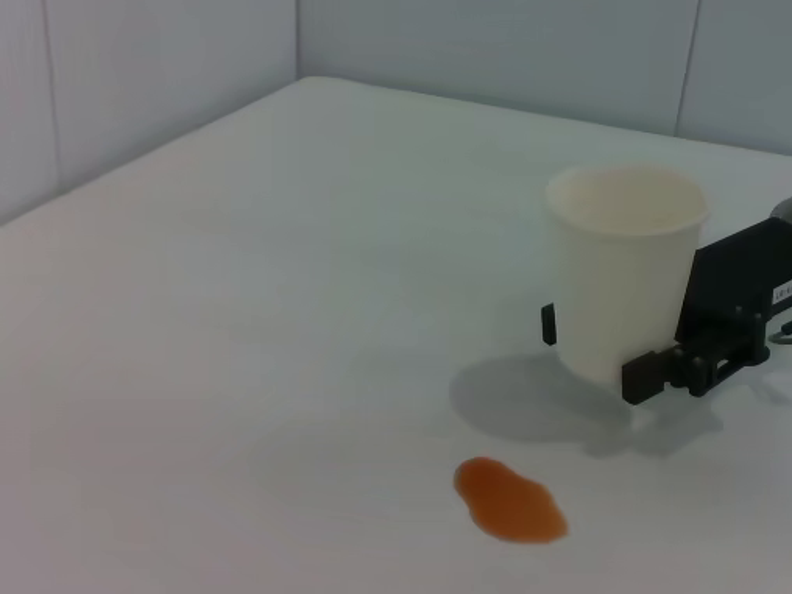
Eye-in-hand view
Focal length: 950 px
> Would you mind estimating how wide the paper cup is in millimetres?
Approximately 62 mm
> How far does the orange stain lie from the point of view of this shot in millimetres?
Approximately 398 mm
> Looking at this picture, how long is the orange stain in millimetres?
Approximately 54 mm
